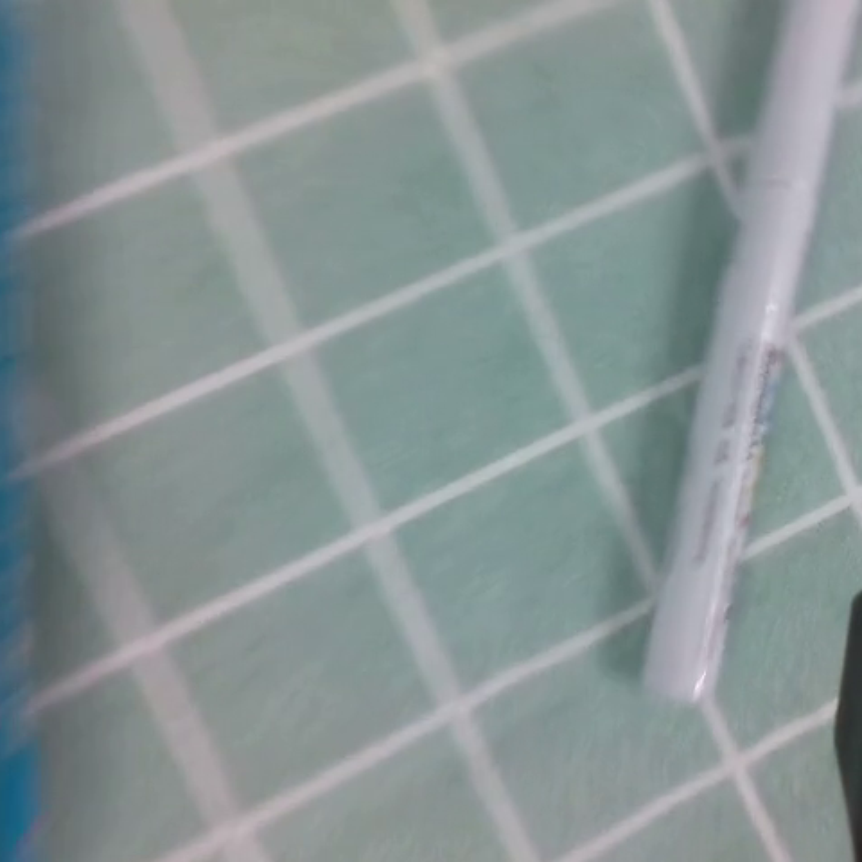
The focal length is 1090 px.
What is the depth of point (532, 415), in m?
0.238
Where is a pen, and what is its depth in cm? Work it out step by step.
Location: (794, 130)
Endpoints: (711, 338), (780, 352)
Size in pixels = √((780 − 711)² + (352 − 338)²) = 70 px
Actual size ≈ 1.5 cm
Depth = focal length × actual size / size in pixels = 1090 × 1.5 / 70 = 23.4 cm
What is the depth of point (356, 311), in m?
0.233
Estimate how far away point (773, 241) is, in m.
0.232
